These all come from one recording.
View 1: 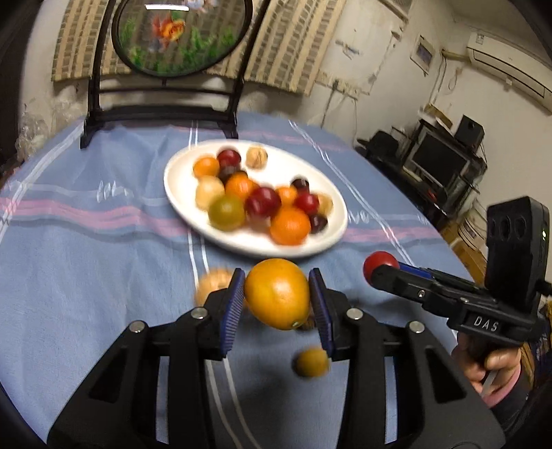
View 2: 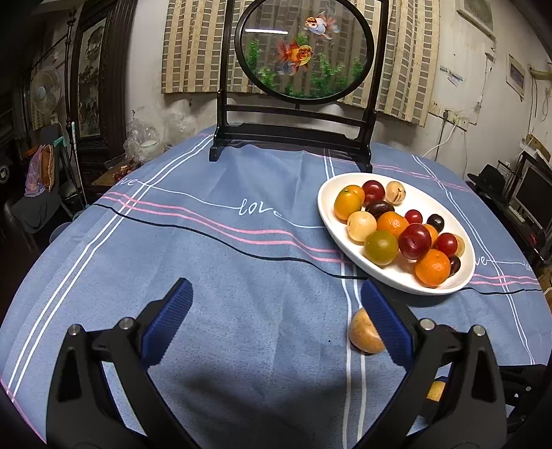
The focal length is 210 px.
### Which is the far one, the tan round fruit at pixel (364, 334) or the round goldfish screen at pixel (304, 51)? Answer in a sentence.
Depth comparison of the tan round fruit at pixel (364, 334) and the round goldfish screen at pixel (304, 51): the farther is the round goldfish screen.

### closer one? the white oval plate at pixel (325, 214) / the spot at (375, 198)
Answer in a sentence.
From the camera's viewpoint, the closer of the white oval plate at pixel (325, 214) and the spot at (375, 198) is the white oval plate at pixel (325, 214).

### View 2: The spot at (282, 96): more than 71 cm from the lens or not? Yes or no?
no

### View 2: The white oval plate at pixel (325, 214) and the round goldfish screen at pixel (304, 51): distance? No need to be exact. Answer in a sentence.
Going straight from the white oval plate at pixel (325, 214) to the round goldfish screen at pixel (304, 51) covers 36 cm.

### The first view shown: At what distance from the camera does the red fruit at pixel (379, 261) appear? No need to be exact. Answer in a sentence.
From where the picture was taken, the red fruit at pixel (379, 261) is about 14 cm away.

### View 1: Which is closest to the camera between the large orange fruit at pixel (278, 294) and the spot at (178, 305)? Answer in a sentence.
Of the large orange fruit at pixel (278, 294) and the spot at (178, 305), the one in front from the camera's view is the large orange fruit at pixel (278, 294).

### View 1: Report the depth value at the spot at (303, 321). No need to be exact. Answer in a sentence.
Relative to the camera, the spot at (303, 321) sits at a depth of 11 cm.

